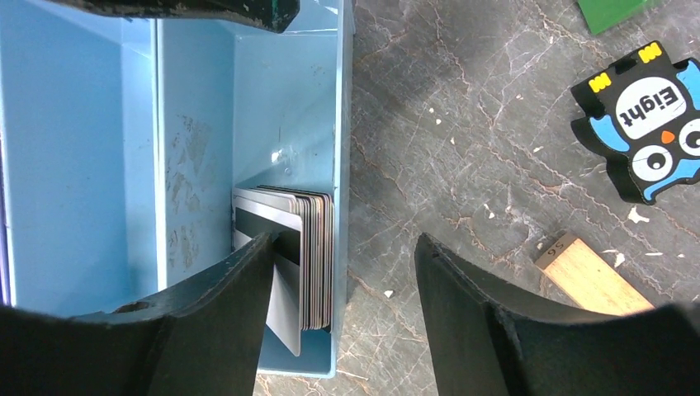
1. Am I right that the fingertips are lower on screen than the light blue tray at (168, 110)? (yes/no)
Yes.
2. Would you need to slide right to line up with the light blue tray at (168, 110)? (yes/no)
No.
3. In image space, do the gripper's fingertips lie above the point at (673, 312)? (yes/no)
Yes.
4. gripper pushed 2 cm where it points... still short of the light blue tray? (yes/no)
Yes.
